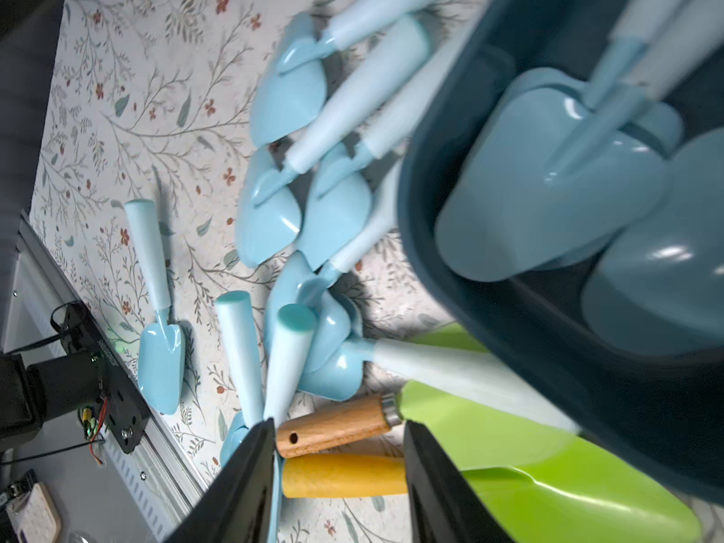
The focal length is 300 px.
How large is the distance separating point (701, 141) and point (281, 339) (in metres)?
0.215

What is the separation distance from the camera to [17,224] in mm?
440

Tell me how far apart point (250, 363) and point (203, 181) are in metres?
0.163

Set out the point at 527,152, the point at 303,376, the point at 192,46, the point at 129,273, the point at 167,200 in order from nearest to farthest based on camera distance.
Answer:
the point at 527,152 → the point at 303,376 → the point at 192,46 → the point at 167,200 → the point at 129,273

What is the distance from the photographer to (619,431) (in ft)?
0.356

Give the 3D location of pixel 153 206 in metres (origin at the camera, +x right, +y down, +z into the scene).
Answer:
(-0.205, -0.059, 0.284)

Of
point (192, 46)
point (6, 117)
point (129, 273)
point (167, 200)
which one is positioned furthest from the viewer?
point (6, 117)

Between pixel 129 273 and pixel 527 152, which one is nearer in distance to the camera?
pixel 527 152

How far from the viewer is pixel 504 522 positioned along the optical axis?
0.178 meters

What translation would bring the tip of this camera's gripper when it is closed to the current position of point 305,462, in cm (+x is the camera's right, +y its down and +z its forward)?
(-3.4, 7.3, 11.4)

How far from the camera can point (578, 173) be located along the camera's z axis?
0.446ft

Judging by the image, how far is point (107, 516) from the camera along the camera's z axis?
391 mm

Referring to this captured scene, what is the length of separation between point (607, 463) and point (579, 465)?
0.038ft

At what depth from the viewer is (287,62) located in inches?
7.78

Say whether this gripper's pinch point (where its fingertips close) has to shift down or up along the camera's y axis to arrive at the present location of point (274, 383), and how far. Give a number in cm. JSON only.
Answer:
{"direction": "down", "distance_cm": 2.4}

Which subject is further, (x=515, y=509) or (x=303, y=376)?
(x=303, y=376)

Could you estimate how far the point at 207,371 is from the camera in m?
0.289

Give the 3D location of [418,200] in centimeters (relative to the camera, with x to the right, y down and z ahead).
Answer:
(2.4, -3.0, 13.8)

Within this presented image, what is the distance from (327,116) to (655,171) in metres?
0.159

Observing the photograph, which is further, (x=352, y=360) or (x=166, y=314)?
(x=166, y=314)

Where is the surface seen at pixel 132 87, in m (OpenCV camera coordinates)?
(-0.248, -0.186, 0.309)

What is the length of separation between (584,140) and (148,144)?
14.56 inches

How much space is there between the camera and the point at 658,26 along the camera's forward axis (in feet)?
0.412

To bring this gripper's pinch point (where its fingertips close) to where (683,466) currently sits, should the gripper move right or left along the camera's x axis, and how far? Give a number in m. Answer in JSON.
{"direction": "right", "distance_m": 0.105}

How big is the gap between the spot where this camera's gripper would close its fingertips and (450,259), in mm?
88

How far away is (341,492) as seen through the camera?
0.657ft

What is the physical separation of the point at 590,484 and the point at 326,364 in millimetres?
156
